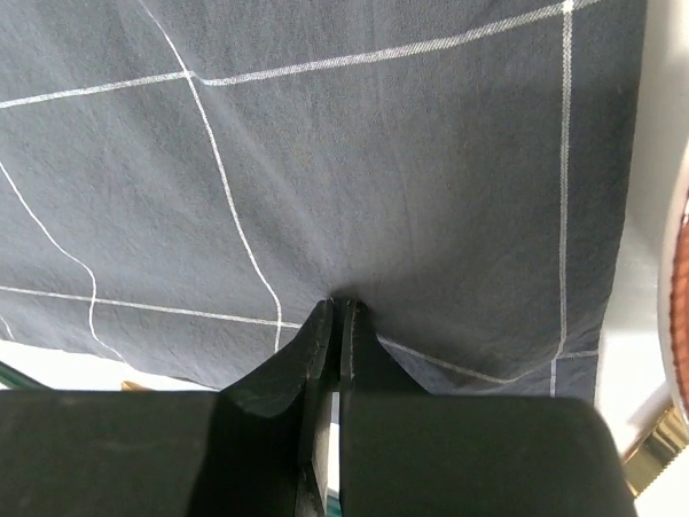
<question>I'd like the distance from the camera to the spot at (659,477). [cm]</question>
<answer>About 13.6 cm.</answer>
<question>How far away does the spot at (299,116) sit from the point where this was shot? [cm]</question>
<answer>It's about 10.9 cm away.</answer>
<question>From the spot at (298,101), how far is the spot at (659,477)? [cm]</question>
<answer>15.5 cm</answer>
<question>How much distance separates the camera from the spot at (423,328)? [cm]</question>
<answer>About 13.0 cm from the camera.</answer>
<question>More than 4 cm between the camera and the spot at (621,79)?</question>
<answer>Yes.</answer>
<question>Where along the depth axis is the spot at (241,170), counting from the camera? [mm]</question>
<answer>Depth: 130 mm.</answer>
